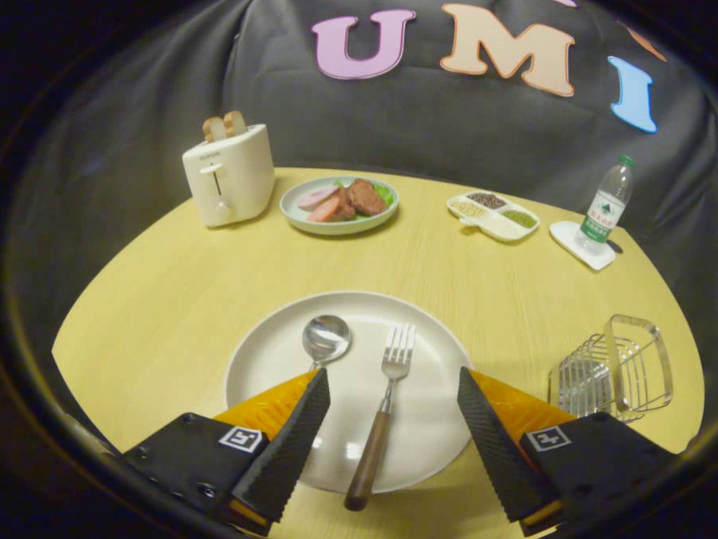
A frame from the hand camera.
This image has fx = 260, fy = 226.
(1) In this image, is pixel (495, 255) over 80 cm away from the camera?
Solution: no
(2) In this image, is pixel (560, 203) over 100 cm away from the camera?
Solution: no
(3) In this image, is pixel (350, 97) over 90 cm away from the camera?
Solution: no
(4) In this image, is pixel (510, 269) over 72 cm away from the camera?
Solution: no
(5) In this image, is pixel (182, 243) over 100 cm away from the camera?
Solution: no
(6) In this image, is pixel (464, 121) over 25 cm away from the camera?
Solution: yes
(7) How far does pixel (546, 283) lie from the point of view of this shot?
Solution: 31.0 cm
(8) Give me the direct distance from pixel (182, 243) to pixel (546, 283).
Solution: 63.1 cm
